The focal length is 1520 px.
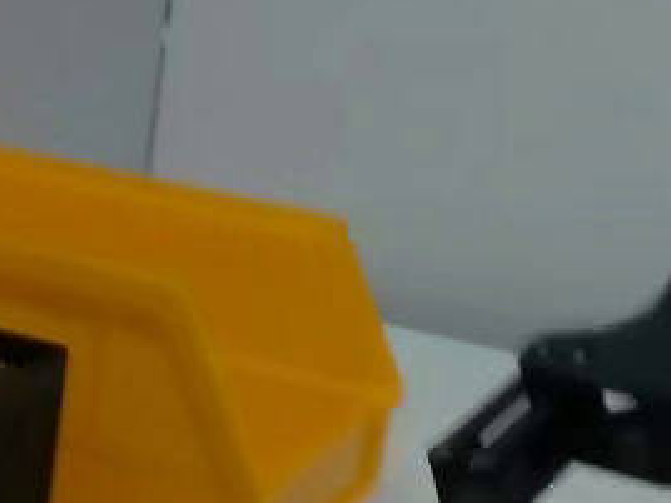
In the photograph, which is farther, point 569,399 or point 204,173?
point 204,173

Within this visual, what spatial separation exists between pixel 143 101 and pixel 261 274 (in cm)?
39.7

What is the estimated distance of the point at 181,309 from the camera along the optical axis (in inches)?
17.36

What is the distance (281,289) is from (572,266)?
387mm

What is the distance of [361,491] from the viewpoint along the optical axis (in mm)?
547

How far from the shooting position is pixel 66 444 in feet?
1.533

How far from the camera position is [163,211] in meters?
0.584

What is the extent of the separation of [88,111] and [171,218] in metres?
0.316

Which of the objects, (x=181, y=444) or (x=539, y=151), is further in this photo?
(x=539, y=151)

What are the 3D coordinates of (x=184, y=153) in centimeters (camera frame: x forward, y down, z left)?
(96.5, -6.2, 9.6)

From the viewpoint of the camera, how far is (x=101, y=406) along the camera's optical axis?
0.460 m

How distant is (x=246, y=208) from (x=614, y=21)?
0.389 meters

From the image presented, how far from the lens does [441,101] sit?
92.0 cm

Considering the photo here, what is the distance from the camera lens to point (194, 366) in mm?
445

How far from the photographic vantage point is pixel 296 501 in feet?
1.583

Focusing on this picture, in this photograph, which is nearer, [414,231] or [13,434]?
[13,434]

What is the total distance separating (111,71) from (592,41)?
283 mm

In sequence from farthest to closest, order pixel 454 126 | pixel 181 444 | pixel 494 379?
pixel 454 126 → pixel 494 379 → pixel 181 444

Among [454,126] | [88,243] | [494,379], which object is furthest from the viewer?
[454,126]

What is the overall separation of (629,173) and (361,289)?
38.1cm

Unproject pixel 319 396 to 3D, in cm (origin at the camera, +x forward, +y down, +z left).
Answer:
(56.8, 5.4, 0.6)

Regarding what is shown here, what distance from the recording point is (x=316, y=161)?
0.946 metres

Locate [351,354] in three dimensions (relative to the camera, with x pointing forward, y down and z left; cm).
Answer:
(56.9, 3.8, -0.6)
